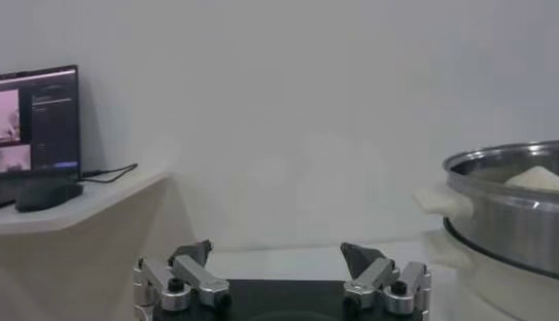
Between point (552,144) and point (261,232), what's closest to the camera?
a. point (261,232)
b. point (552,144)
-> b
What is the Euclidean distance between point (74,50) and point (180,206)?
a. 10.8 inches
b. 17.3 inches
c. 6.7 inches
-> b
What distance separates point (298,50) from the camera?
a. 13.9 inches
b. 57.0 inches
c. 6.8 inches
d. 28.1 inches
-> d
